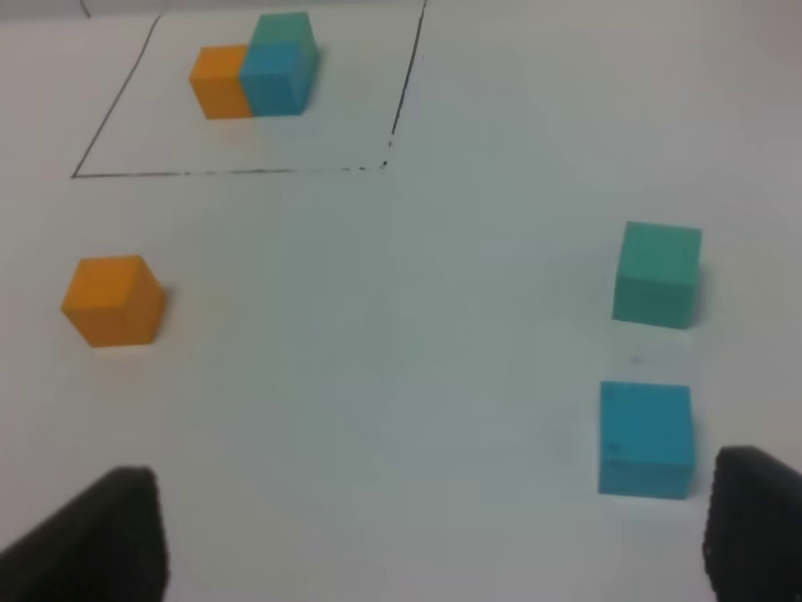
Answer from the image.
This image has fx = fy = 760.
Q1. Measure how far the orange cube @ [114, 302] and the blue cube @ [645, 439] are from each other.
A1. 28.8 cm

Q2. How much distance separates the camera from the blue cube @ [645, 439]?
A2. 33.5 cm

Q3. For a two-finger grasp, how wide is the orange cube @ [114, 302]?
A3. 5.8 cm

